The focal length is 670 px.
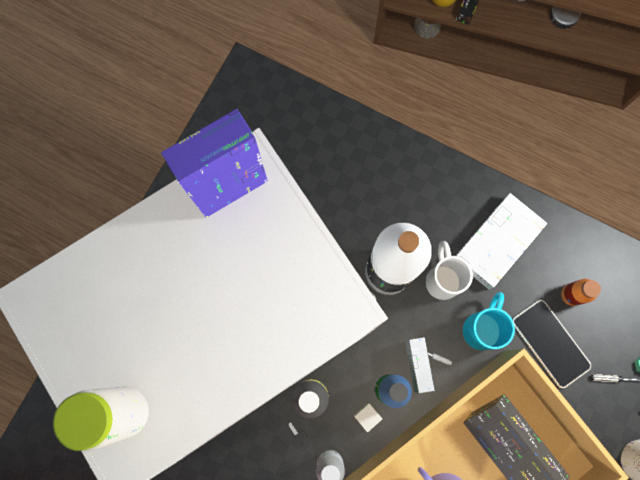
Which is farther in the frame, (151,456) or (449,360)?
(449,360)

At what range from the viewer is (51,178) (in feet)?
7.124

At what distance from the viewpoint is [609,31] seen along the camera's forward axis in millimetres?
1999

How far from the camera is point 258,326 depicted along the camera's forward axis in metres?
0.825

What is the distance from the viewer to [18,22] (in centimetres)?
227.6

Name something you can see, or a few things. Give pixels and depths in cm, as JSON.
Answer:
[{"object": "bottle", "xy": [393, 390], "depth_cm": 107.9}, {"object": "box", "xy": [217, 163], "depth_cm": 70.2}]

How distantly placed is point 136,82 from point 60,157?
35.0 centimetres

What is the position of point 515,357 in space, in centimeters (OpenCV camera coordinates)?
(32.8, 19.7, 112.6)

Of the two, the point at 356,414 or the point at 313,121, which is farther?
the point at 313,121

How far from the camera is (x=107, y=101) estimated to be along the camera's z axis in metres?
2.221

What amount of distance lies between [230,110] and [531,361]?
2.414 ft

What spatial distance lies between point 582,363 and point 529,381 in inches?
4.43

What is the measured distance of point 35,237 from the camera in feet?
7.004

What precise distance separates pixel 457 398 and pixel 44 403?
74.5 centimetres

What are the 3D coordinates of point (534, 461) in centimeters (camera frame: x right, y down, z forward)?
(36.1, 37.3, 112.9)

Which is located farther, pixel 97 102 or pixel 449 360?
pixel 97 102

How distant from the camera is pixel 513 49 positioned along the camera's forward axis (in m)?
2.235

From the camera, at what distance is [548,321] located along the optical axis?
1248mm
